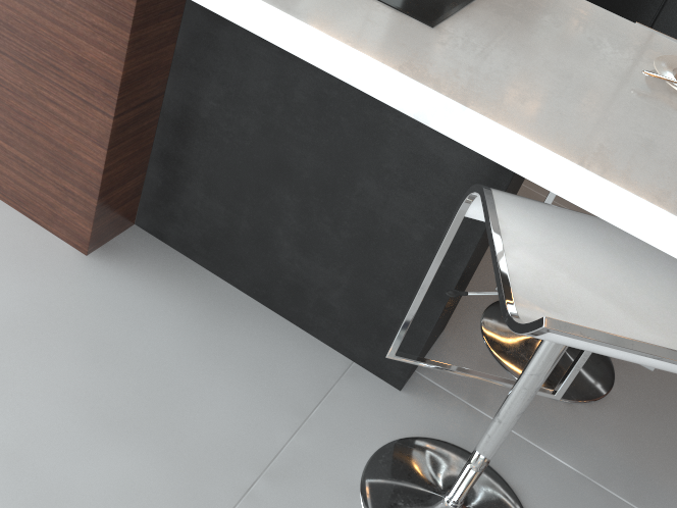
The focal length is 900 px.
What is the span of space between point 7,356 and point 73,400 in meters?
0.16

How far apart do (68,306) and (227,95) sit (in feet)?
1.82

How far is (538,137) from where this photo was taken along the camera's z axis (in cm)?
141

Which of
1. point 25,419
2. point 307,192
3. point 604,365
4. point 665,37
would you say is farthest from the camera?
point 604,365

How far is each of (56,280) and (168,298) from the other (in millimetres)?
246

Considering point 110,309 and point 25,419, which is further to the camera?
point 110,309

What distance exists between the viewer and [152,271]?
2.04 m

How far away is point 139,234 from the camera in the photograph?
2.12 meters

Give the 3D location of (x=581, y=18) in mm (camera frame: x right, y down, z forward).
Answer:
(510, -495, 1917)

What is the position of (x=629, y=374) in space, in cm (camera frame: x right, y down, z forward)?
(72, 30, 231)

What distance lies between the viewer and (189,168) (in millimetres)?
1990

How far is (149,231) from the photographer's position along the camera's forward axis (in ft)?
6.99

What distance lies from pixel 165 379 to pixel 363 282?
0.46 metres

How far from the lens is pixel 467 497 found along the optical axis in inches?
70.4

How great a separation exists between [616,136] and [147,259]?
1077mm

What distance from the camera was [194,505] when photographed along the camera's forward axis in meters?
1.60

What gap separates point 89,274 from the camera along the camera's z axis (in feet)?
6.43

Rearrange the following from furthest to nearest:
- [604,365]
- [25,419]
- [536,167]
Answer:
[604,365], [25,419], [536,167]

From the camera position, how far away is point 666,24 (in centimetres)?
271

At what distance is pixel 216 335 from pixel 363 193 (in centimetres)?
45

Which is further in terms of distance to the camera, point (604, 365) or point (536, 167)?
point (604, 365)

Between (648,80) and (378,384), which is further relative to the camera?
(378,384)

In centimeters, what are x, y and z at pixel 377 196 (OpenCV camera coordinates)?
(8, -12, 180)
